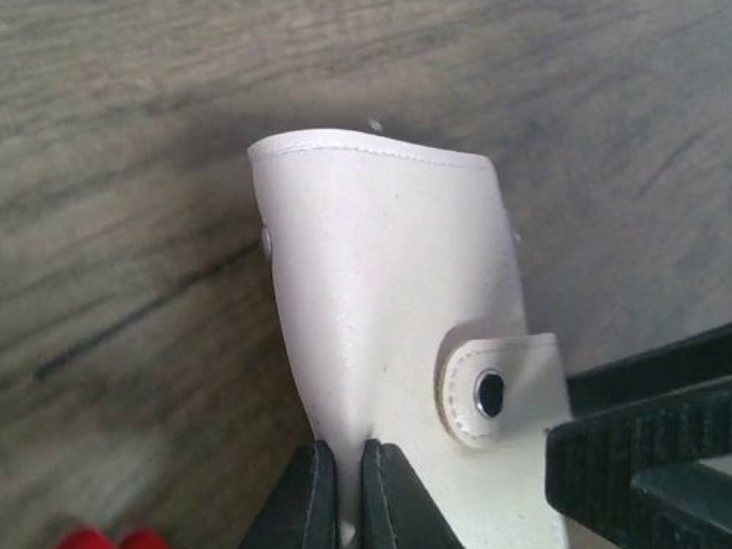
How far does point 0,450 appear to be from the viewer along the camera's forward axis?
0.085 meters

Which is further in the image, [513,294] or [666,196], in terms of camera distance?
[666,196]

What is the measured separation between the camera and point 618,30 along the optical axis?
0.697ft

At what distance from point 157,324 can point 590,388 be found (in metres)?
0.106

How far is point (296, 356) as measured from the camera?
0.307 ft

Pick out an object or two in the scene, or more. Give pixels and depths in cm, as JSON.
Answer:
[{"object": "card holder", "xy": [382, 340], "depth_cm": 9.9}]

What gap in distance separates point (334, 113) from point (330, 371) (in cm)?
6.7

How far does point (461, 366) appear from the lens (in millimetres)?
111

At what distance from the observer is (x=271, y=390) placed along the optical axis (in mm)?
113

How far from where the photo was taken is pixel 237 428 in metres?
0.108

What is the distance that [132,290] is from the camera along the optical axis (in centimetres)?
10.0

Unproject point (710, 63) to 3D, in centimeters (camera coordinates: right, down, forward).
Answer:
(15.1, -9.2, 25.3)

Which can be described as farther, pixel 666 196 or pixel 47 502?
pixel 666 196

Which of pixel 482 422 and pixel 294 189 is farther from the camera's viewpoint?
pixel 482 422

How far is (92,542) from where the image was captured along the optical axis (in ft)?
0.287

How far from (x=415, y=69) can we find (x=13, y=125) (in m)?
0.095

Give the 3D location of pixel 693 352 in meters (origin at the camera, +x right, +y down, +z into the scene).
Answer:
(0.079, 0.019, 0.140)

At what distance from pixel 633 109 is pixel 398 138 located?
0.114 meters
